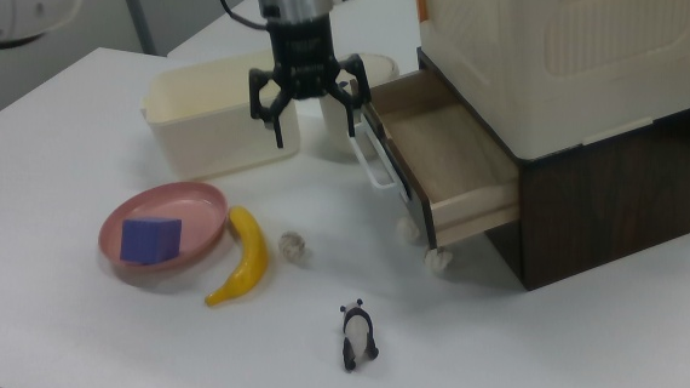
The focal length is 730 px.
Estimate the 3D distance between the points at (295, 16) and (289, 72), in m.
0.08
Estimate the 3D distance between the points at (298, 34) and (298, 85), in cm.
7.0
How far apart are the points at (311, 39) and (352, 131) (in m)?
0.14
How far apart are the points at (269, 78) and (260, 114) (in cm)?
4.6
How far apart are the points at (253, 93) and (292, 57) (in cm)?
7.2
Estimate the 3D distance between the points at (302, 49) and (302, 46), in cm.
0.3
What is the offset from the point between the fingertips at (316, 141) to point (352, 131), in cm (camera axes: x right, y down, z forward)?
4.7, -1.2, -0.7
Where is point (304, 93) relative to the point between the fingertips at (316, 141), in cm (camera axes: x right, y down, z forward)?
-1.1, -5.9, -3.8
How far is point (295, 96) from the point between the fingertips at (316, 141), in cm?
7.1
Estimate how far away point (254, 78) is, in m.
0.89
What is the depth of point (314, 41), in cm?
86.4
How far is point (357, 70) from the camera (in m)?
0.91
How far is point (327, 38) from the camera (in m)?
0.88
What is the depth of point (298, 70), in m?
0.90
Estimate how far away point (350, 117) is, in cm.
93.2
